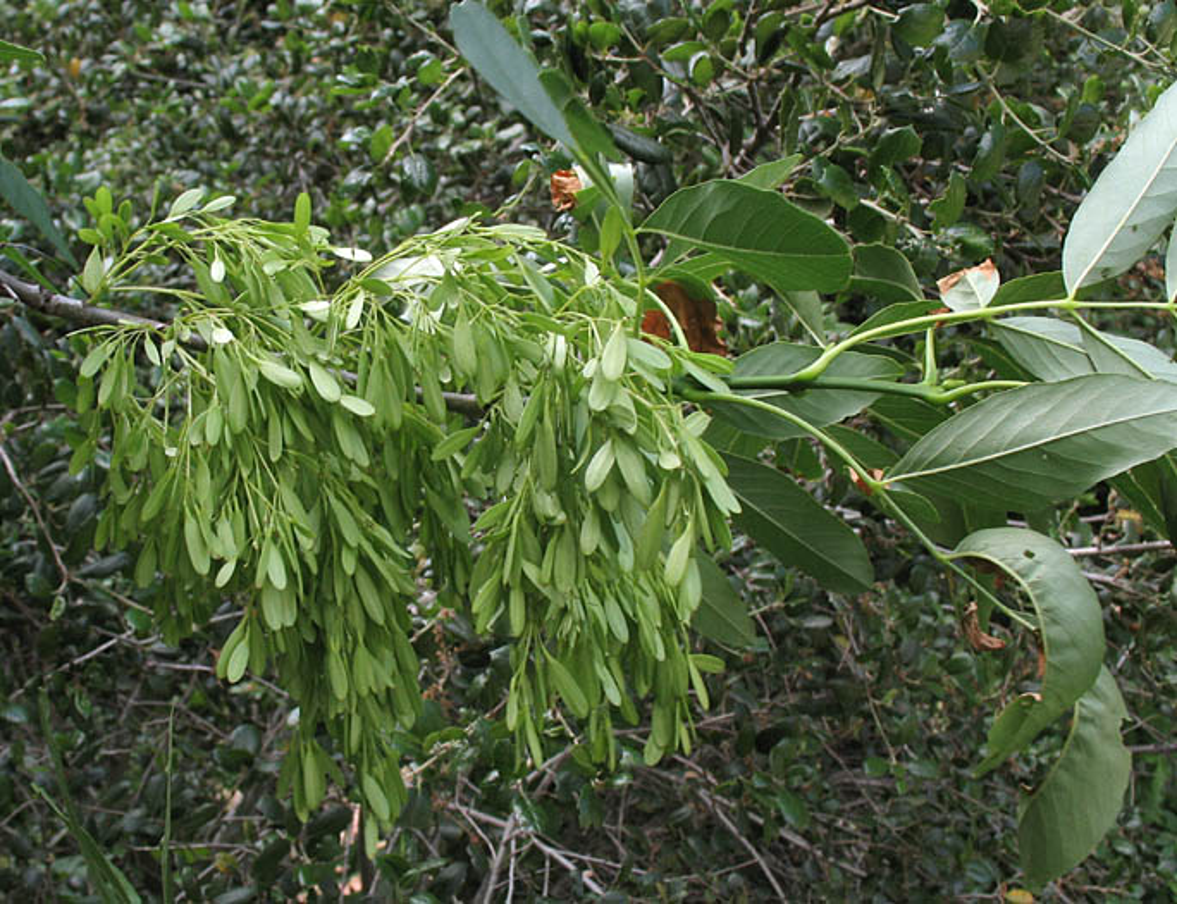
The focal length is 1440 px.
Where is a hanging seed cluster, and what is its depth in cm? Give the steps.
Location: (403, 467)
Opposite edges: (98, 343), (697, 601)
Apparent size = √((697 - 98)² + (601 - 343)²) = 652 px
Physical size ≈ 24.9 cm
Depth = focal length · physical size / apparent size = 1440 · 24.9 / 652 = 55.0 cm
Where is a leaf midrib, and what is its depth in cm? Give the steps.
Location: (792, 534)
Opposite edges: (737, 495), (857, 582)
Apparent size = √((857 - 737)² + (582 - 495)²) = 148 px
Physical size ≈ 6.3 cm
Depth = focal length · physical size / apparent size = 1440 · 6.3 / 148 = 61.3 cm
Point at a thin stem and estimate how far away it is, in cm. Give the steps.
Location: (873, 388)
Opposite edges: (728, 381), (1024, 384)
Apparent size = √((1024 - 728)² + (384 - 381)²) = 296 px
Physical size ≈ 11.7 cm
Depth = focal length · physical size / apparent size = 1440 · 11.7 / 296 = 56.9 cm
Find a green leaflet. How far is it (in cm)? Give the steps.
Location: (1055, 631)
Opposite edges: (1040, 534), (1045, 725)
Apparent size = √((1045 - 1040)² + (725 - 534)²) = 191 px
Physical size ≈ 7.0 cm
Depth = focal length · physical size / apparent size = 1440 · 7.0 / 191 = 52.8 cm
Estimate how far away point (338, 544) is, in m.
0.554
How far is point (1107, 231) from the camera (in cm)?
56.9
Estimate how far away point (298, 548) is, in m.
0.548
